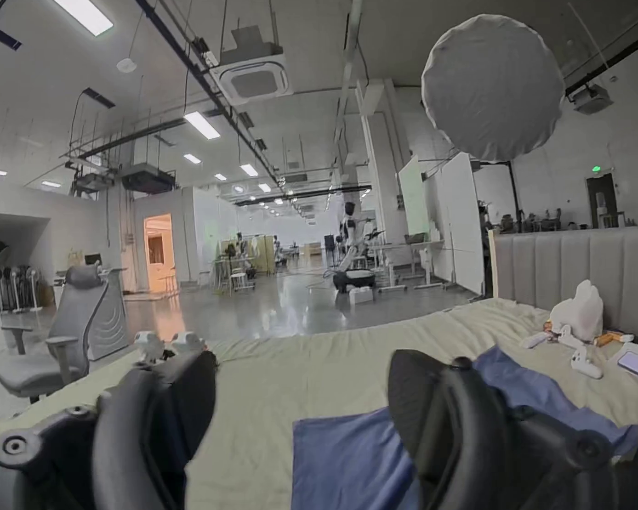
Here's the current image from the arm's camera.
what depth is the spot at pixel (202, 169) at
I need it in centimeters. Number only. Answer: 712.6
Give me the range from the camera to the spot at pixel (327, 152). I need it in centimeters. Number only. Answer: 791.0
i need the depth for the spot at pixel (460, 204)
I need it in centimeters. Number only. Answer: 302.8
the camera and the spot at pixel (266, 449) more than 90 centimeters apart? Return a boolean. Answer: False
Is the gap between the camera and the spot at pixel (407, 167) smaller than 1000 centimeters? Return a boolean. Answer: True
